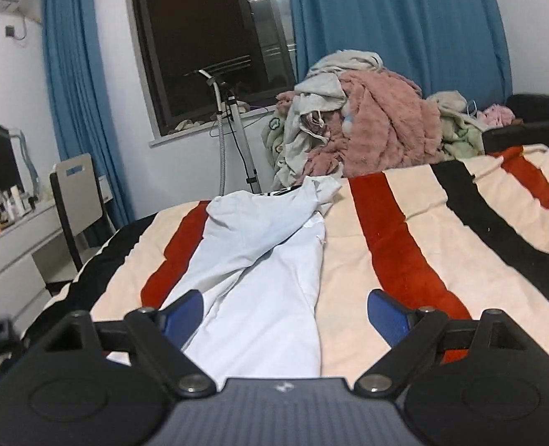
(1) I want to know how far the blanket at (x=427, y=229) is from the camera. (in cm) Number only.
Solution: 48.8
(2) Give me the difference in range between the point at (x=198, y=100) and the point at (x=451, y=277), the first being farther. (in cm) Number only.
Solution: 150.3
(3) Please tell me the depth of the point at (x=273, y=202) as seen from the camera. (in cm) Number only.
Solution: 71.3
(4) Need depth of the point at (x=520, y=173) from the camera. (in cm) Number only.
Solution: 53.8
